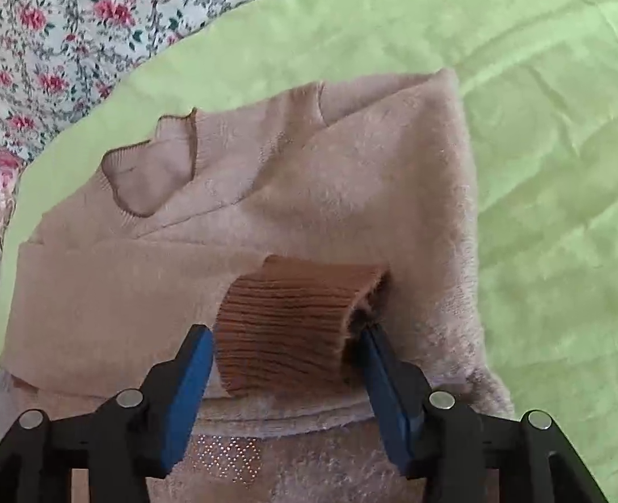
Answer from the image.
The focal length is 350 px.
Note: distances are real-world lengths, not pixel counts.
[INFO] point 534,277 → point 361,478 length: 4 in.
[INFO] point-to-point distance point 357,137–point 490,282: 4 in.
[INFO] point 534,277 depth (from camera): 5 in.
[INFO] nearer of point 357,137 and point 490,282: Point 490,282.
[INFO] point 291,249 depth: 7 in.
